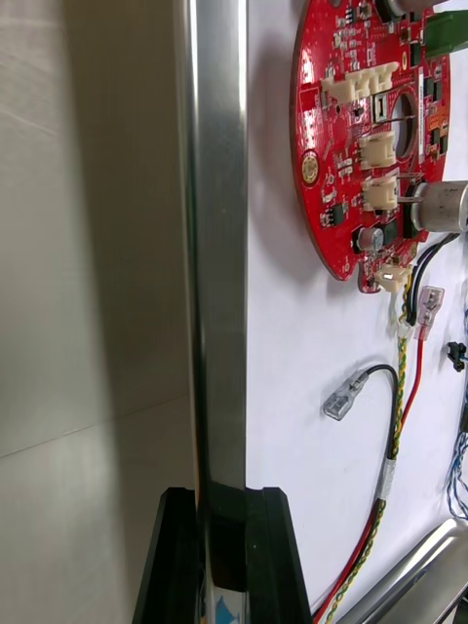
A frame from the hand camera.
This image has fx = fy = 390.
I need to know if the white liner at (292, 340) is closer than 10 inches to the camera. yes
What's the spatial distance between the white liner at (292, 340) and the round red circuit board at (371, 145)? 2.7 inches
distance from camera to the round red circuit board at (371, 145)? 4.4 inches
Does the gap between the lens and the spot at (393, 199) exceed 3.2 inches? yes
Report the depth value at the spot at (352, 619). 9.3 inches
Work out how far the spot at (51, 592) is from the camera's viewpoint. 4.4 inches
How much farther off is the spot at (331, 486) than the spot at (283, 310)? 2.3 inches
